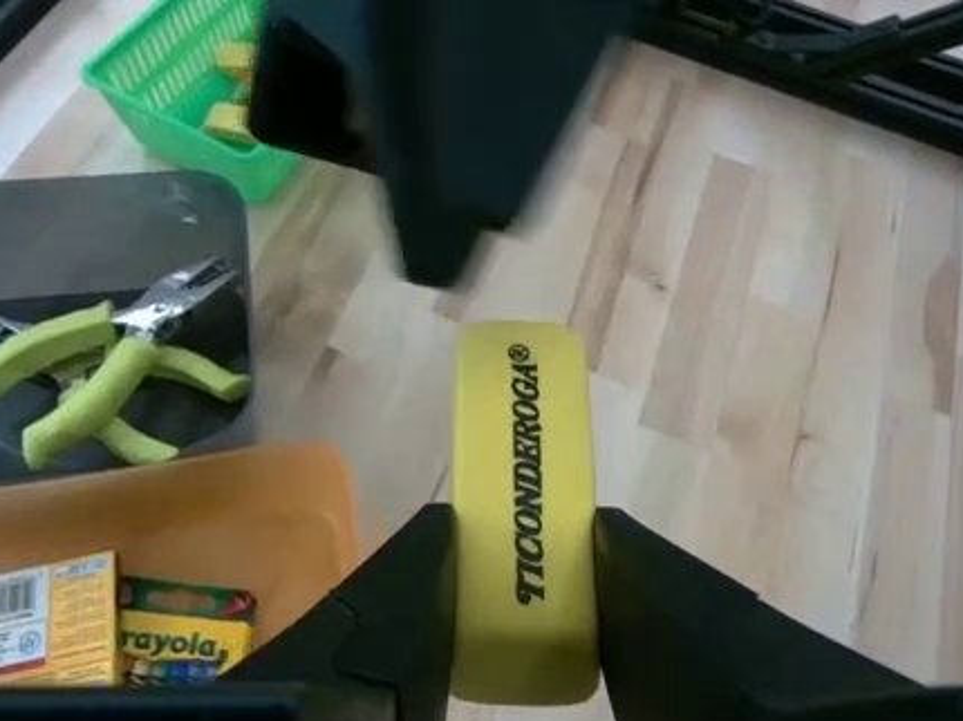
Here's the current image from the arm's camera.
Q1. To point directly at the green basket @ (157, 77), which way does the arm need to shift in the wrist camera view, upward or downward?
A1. up

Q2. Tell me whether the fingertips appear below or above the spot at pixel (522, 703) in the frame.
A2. above

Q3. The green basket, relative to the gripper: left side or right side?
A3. left

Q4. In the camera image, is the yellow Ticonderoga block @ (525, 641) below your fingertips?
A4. yes

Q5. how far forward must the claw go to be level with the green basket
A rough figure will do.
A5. 14 inches

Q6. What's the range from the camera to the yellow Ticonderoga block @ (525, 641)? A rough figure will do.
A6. 4 inches

